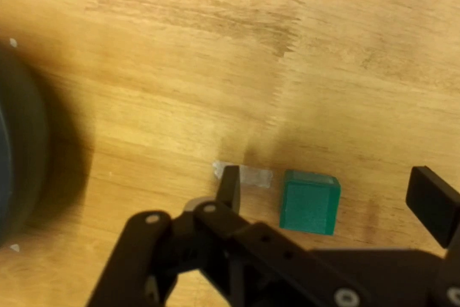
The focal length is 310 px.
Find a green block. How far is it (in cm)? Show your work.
Location: (309, 204)
Edge pixels: (305, 232), (314, 173)
Apparent size = sqrt((314 - 305)^2 + (232 - 173)^2) = 60 px
True size: about 3.7 cm
Distance from the camera = focal length * true size / apparent size = 310 * 3.7 / 60 = 19.1 cm
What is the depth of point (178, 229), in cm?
11.0
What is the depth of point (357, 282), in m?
0.082
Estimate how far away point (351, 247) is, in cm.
21.2
